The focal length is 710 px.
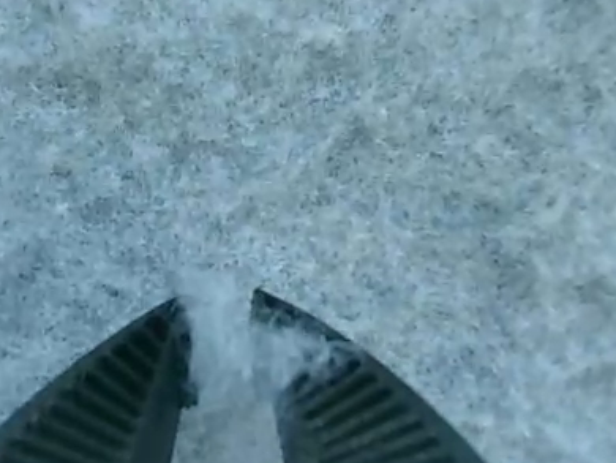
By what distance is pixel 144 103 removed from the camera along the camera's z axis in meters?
0.137

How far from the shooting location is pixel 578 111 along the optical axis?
140mm

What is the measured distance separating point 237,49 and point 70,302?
0.193 feet

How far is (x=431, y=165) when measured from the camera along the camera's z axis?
0.138 m

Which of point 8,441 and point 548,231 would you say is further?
point 548,231

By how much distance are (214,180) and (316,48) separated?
3.3 cm

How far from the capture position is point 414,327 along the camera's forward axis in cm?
13.6

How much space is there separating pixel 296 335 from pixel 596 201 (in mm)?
64

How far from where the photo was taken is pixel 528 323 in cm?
13.7

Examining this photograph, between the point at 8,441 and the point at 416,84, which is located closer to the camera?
the point at 8,441

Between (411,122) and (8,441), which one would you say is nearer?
(8,441)

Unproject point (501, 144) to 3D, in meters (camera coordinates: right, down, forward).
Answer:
(0.036, -0.017, 0.139)

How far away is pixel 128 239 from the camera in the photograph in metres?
0.135

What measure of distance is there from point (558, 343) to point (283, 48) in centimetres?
7.5

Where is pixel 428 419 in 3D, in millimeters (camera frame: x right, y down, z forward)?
(16, 25, 97)

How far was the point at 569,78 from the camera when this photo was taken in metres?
0.140

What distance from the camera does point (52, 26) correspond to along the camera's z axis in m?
0.138

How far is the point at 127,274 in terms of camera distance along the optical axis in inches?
5.31

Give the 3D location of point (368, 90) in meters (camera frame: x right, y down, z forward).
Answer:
(0.012, -0.027, 0.139)

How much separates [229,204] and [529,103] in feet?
0.197

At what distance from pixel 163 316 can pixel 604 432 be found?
0.269 ft
